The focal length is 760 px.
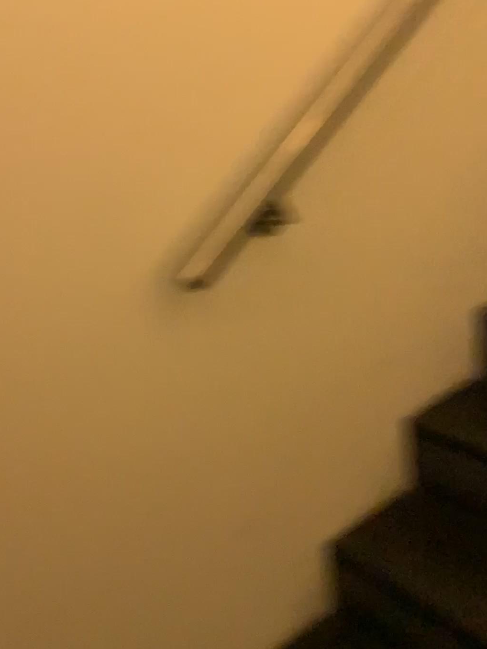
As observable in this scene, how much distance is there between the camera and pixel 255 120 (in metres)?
1.24

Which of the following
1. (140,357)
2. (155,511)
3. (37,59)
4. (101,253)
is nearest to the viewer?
(37,59)

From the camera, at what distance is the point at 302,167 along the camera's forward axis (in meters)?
1.21

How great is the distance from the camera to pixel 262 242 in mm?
1314

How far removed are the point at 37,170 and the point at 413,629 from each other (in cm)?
108

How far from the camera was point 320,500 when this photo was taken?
158 cm

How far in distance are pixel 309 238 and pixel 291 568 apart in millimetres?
665

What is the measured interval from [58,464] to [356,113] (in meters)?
0.83

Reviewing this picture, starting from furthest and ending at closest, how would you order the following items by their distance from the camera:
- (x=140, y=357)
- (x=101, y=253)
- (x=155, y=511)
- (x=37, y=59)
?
(x=155, y=511) → (x=140, y=357) → (x=101, y=253) → (x=37, y=59)

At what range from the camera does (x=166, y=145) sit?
1.13 m

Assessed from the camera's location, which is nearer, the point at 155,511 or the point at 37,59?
the point at 37,59

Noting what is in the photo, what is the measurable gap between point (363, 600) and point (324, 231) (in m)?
0.73

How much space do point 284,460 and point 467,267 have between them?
652 millimetres

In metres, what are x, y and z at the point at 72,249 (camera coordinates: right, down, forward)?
(-0.24, -0.11, 1.07)

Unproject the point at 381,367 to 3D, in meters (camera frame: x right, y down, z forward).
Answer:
(0.29, 0.09, 1.63)

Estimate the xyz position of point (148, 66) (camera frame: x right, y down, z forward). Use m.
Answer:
(-0.14, -0.37, 1.08)

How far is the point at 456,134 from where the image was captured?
1632 mm

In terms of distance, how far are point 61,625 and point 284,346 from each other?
594 mm

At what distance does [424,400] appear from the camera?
1759mm

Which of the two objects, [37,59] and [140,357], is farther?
[140,357]

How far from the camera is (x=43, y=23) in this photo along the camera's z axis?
96cm

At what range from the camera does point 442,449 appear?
1.62 m

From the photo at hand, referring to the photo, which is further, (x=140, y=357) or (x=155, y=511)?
(x=155, y=511)
